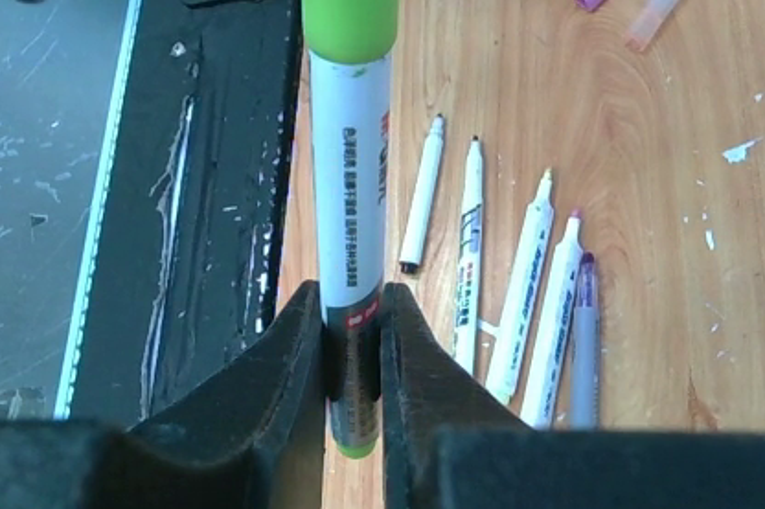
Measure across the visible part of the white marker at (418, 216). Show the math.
Real size ≈ 8.3 cm
Endpoints: (408, 272), (439, 115)
Size in the image = √((439 − 408)² + (272 − 115)²) = 160 px
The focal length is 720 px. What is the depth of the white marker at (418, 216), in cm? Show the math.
Distance from the camera = focal length × real size ÷ size in the image = 720 × 8.3 ÷ 160 = 37.4 cm
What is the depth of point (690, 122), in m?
0.33
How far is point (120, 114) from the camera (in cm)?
45.8
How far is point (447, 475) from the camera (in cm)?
3.3
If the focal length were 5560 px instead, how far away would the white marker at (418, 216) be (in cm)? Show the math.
Distance from the camera = focal length × real size ÷ size in the image = 5560 × 8.3 ÷ 160 = 288.4 cm
